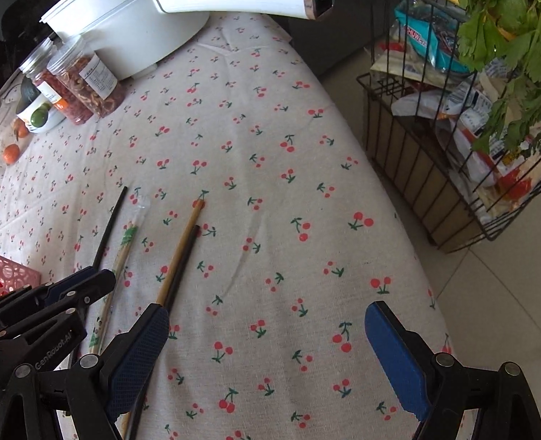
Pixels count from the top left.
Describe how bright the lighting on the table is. Fairly bright, soft light
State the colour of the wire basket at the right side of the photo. The wire basket is black.
Measure how far the cherry-print tabletop near (267, 201) and the spot at pixel (116, 243) are from each other. Give it in meters. No need to be exact. 0.15
Check whether the spot at pixel (309, 425) lies at a greater depth than the cherry-print tabletop near (267, 201). (Y/N) N
Between the spot at pixel (388, 419) and the spot at pixel (347, 161), which is further from where the shot was taken? spot at pixel (347, 161)
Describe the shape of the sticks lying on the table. The sticks are long, thin and straight.
